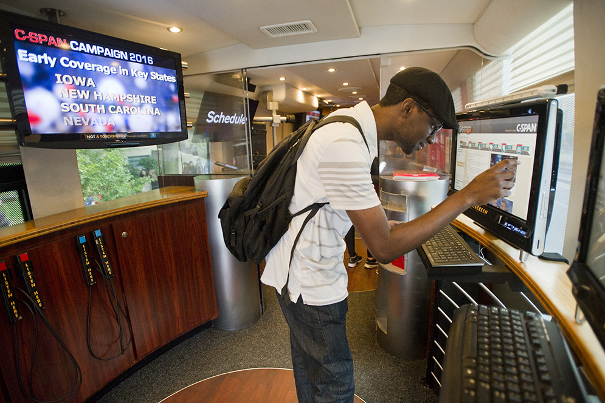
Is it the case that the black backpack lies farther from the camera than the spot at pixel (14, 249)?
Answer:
No
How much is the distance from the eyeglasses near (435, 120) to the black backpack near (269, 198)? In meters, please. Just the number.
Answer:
0.60
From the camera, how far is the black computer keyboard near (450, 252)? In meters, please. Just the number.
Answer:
1.31
